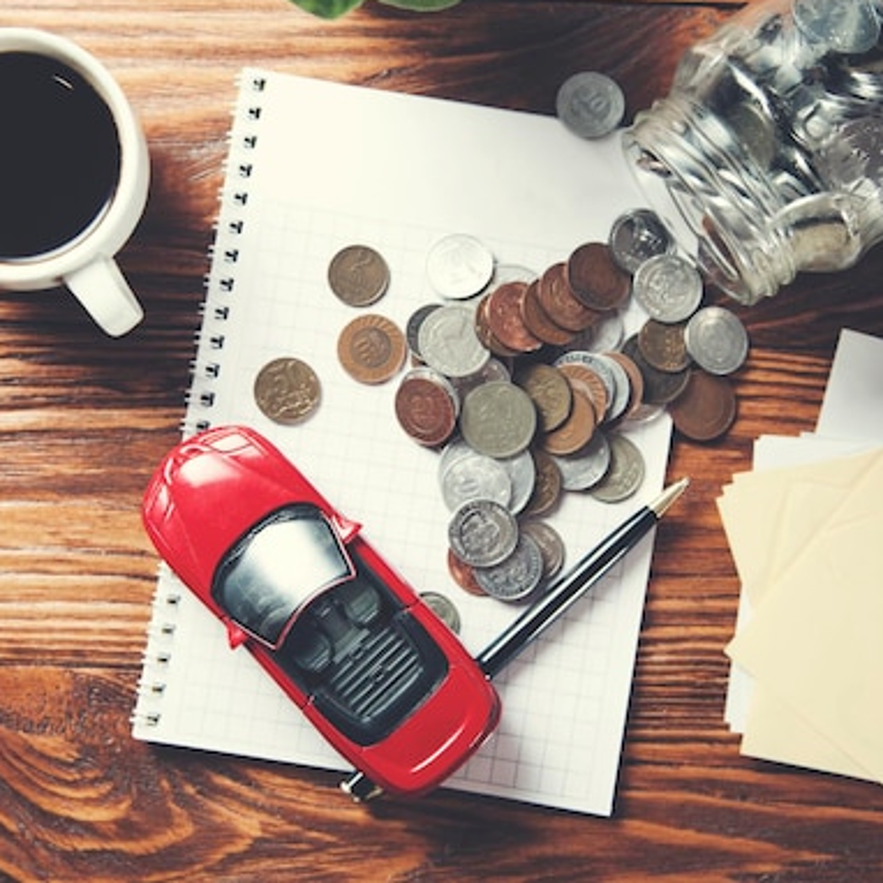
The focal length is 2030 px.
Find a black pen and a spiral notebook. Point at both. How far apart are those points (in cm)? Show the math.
Black pen: at (553, 604), depth ≈ 61.5 cm
Spiral notebook: at (357, 438), depth ≈ 62.5 cm
Gap in the image plane ≈ 7.8 cm
Depth gap = 62.5 - 61.5 = 1.0 cm
Total distance = sqrt(gap in the image plane^2 + depth gap^2) = sqrt(7.8^2 + 1.0^2) = 7.9 cm
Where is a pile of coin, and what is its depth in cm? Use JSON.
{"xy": [532, 382], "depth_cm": 62.5}
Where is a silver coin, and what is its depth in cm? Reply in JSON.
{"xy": [867, 160], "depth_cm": 58.0}
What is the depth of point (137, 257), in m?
0.623
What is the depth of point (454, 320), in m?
0.623
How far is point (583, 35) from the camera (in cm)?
62.3
